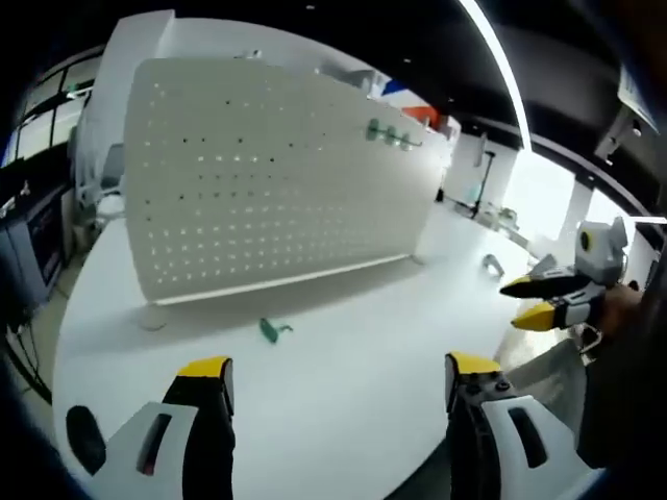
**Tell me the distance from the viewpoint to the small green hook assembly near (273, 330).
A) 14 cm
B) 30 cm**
B) 30 cm

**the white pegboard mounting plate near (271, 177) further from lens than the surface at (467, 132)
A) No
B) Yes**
A) No

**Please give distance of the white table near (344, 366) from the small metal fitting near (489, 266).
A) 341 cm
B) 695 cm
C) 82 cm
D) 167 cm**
C) 82 cm

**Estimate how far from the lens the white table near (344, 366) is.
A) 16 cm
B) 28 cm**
B) 28 cm

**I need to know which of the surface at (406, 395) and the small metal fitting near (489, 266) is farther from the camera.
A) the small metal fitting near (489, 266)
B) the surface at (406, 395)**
A) the small metal fitting near (489, 266)

